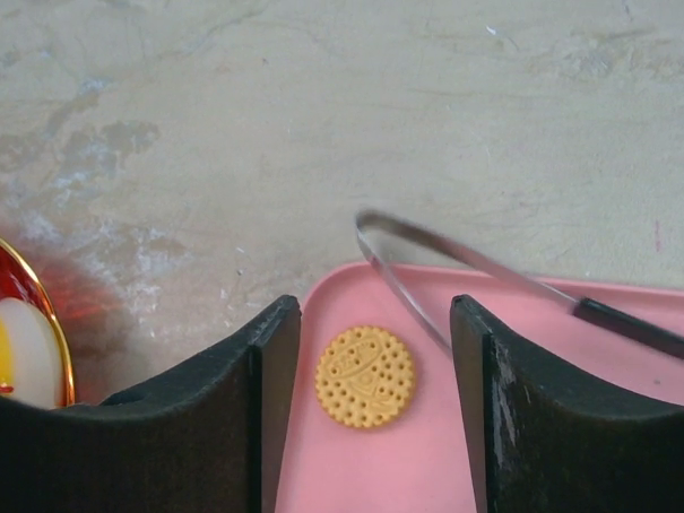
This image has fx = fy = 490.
Prompt: how much further does the gripper need to advance to be level with the round yellow biscuit
A) 0.7 inches B) 1.2 inches
Response: A) 0.7 inches

Prompt: how much do we shift the wrist sideways to center the fingers on the pink tray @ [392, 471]
[inches]
Response: right by 0.3 inches

Prompt: Could you tell me how far to the left or right the round yellow biscuit is from the fingers (inches)?
Response: left by 0.2 inches

